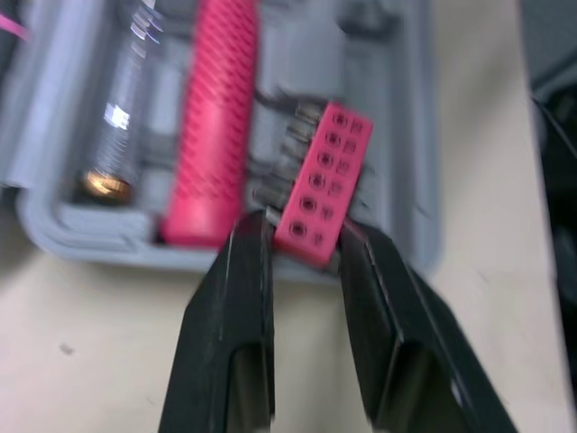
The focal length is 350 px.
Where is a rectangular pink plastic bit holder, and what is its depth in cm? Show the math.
Position in the image: (322, 186)
Edges: (299, 173), (353, 195)
Size in the image = √((353 - 299)² + (195 - 173)²) = 58 px
Real size ≈ 1.7 cm
Depth = focal length × real size / size in the image = 350 × 1.7 / 58 = 10.3 cm
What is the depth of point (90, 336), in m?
0.117
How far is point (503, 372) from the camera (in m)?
0.118
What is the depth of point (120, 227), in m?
0.100
